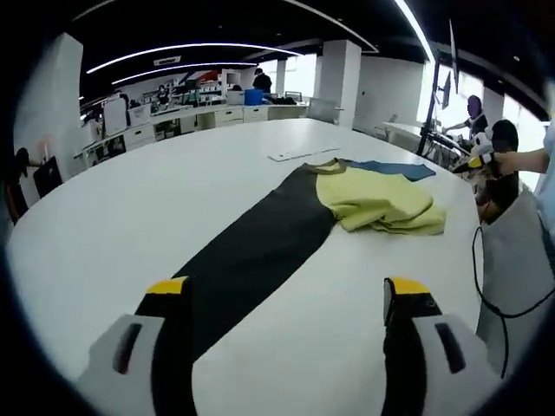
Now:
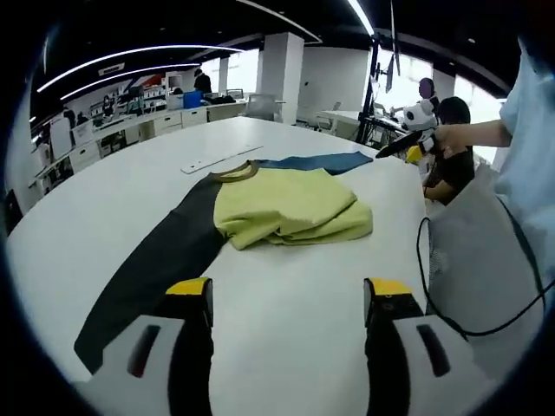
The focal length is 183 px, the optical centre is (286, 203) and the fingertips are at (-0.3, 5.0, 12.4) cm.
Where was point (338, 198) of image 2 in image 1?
[422, 199]
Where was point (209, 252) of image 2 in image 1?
[326, 230]
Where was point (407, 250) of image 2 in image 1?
[467, 250]
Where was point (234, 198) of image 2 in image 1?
[334, 188]
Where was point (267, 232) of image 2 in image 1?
[373, 219]
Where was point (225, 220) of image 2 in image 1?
[335, 204]
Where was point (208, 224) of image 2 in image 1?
[318, 206]
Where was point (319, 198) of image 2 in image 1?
[407, 197]
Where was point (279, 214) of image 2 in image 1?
[389, 203]
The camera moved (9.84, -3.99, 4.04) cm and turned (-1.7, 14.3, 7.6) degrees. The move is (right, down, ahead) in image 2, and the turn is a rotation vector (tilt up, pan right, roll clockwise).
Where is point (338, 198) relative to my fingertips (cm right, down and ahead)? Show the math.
Match in image 1: (422, 199)
Lens distortion: too large to triangulate
Depth by eye: about 32.1 cm
Right of the camera: about 9.5 cm
Down from the camera: about -0.8 cm
From the fingertips = (right, down, depth) - fingertips = (9.5, -0.8, 32.1) - (-0.3, 5.0, 12.4) = (9.8, -5.8, 19.7) cm
Between the fingers? no
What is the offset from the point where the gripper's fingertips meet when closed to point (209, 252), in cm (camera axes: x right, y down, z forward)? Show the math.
Match in image 1: (326, 230)
Lens distortion: too large to triangulate
Depth by eye: about 23.5 cm
Right of the camera: about -10.8 cm
Down from the camera: about 6.9 cm
From the fingertips = (right, down, depth) - fingertips = (-10.8, 6.9, 23.5) - (-0.3, 5.0, 12.4) = (-10.5, 1.9, 11.1) cm
Between the fingers? no
